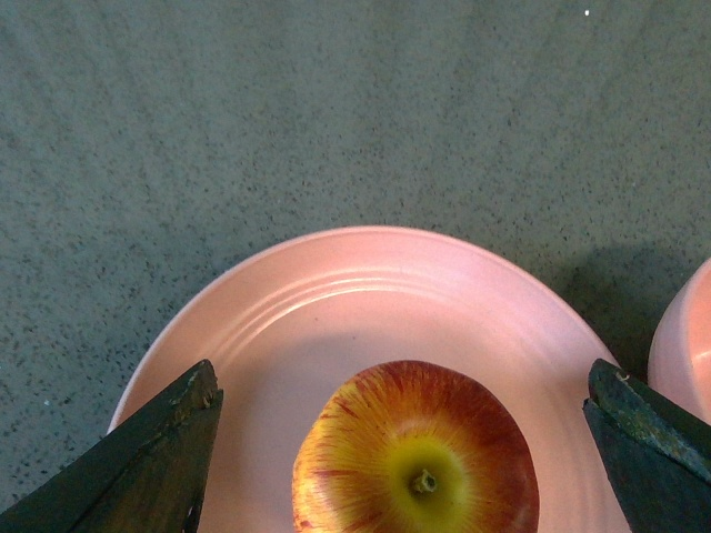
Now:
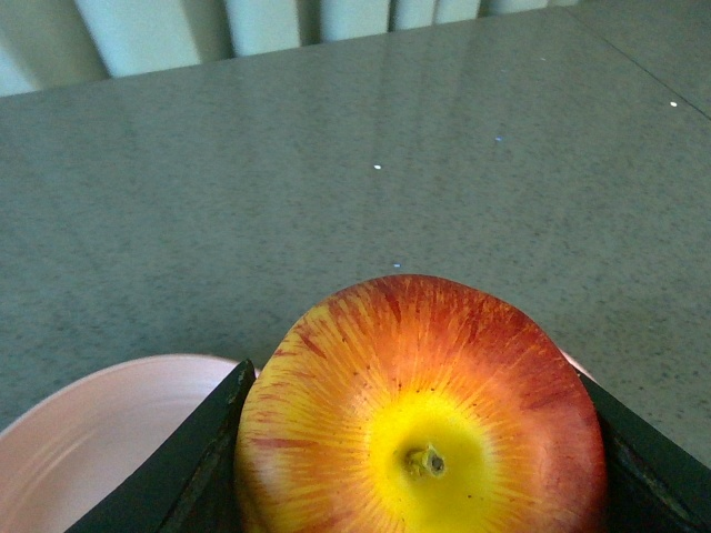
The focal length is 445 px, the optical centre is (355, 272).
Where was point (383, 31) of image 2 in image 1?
out of view
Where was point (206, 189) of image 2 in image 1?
[398, 71]
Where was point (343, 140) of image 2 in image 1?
[549, 43]
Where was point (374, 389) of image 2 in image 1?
moved
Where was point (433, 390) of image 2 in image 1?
moved
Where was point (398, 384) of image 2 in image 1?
moved
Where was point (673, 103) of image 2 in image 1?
out of view
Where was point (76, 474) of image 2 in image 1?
[285, 343]
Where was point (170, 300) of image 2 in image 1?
[369, 179]
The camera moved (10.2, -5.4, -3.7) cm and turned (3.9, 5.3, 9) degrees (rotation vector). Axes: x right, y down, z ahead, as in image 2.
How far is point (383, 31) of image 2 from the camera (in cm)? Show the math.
In image 1: out of view, so can't triangulate
Depth ≈ 52.1 cm
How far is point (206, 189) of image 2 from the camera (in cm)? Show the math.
In image 1: (398, 71)
Lens distortion: small
With the camera's turn undone = (398, 71) rotated by (-3.9, -5.3, -9) degrees = (328, 106)
Disparity in x = 328 − 206 = 122 px
Pixels from centre = 328 − 355 = -27 px
Depth = (focal length × move right − pixels from centre × move ahead) ÷ disparity = (445 × 10.2 − (-27) × (-3.7)) ÷ 122 = (4539 − 99.9) ÷ 122 = 4439.1 ÷ 122 = 36.4 cm
